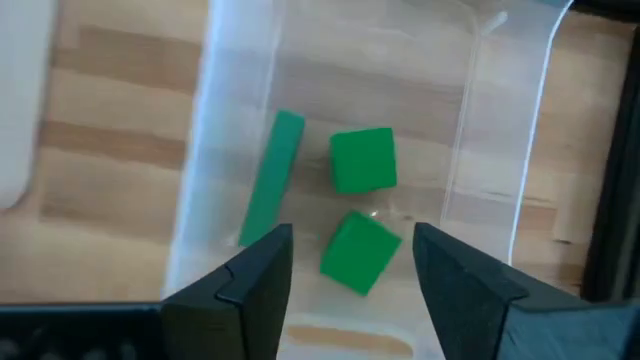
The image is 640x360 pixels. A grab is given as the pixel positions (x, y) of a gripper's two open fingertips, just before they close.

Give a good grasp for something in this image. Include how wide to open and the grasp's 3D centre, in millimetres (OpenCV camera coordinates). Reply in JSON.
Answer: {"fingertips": [[316, 219], [390, 268]], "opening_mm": 54, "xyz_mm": [16, 37, 193]}

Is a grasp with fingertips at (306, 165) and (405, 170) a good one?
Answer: Yes

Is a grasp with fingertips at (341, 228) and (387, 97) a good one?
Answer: Yes

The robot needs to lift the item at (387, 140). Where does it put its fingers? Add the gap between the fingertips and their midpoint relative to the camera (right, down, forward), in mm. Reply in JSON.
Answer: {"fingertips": [[310, 166], [401, 154]], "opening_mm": 54, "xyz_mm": [17, -12, 188]}

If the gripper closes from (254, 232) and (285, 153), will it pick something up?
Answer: No

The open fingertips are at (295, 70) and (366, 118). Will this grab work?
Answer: No

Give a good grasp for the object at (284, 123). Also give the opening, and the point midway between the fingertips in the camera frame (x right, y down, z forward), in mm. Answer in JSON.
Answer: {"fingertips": [[244, 168], [306, 187]], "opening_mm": 38, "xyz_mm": [-30, -2, 188]}

